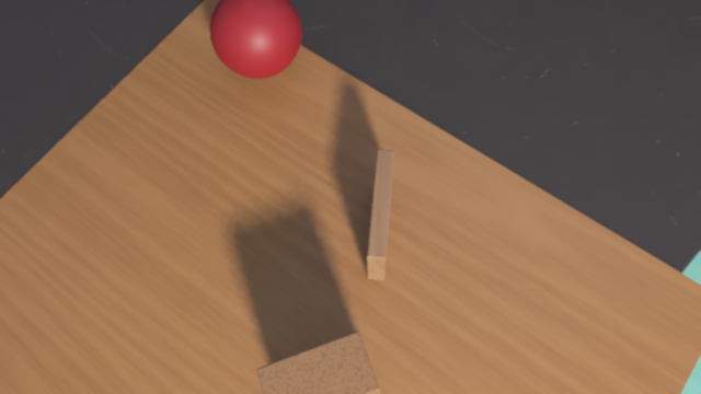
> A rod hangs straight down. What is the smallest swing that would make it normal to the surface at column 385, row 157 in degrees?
~0°
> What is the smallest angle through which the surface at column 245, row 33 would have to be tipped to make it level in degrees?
~39°
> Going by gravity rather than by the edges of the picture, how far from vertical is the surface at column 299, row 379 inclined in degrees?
~90°
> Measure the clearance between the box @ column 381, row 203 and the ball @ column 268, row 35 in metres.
~0.116 m
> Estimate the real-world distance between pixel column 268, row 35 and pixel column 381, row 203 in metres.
~0.160 m
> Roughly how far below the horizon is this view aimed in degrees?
~67°
